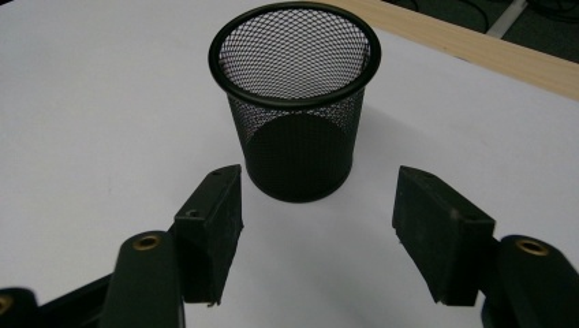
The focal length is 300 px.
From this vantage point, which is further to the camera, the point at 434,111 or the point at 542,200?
the point at 434,111

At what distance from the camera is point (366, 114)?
257 millimetres

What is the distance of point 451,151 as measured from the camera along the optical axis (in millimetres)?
231

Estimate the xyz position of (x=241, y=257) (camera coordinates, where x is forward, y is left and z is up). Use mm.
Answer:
(193, 31, -61)

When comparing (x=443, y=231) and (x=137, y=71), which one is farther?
(x=137, y=71)

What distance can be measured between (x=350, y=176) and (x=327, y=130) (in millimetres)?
74

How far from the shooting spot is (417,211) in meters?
0.087

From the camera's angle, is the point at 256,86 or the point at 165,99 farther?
the point at 165,99

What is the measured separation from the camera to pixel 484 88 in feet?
0.874

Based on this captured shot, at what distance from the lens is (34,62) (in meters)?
0.327

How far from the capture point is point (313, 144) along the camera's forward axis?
0.165 m

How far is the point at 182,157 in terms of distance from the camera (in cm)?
24.1

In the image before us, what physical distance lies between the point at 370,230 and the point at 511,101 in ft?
0.587

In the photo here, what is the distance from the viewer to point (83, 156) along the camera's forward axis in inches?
9.77

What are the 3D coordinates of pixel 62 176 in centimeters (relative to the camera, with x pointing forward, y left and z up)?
(23.7, 18.3, -1.0)

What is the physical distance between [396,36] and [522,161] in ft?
0.577

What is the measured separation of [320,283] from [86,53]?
0.348 metres
